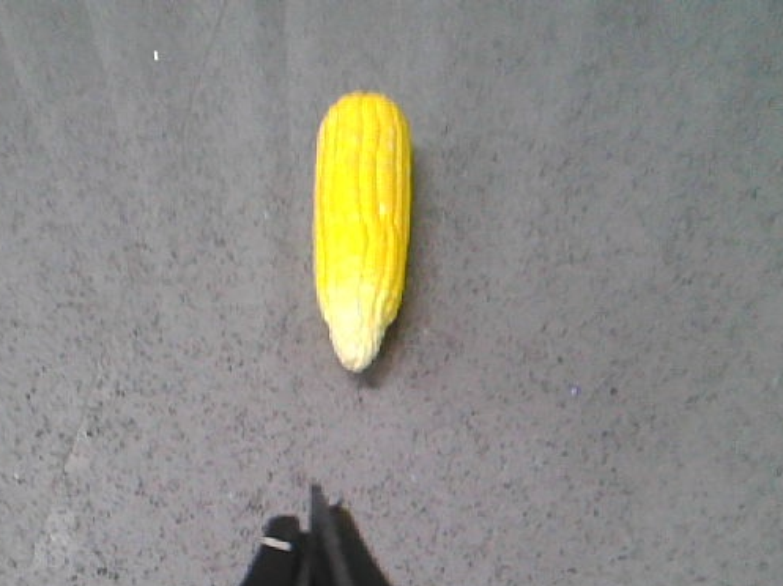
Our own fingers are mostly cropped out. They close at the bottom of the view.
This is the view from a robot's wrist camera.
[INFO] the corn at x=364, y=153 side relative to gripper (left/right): Right
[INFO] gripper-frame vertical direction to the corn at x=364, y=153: Up
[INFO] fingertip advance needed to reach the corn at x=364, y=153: 306 mm
